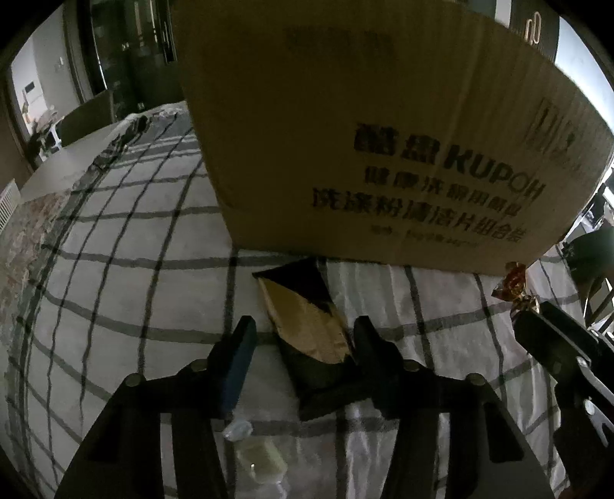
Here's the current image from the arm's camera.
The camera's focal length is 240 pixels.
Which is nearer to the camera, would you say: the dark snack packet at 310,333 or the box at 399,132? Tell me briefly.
It looks like the box is nearer.

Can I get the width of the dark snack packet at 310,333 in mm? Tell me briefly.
Approximately 34 millimeters.

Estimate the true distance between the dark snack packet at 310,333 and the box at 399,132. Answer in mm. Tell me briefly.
That's roughly 98 millimeters.

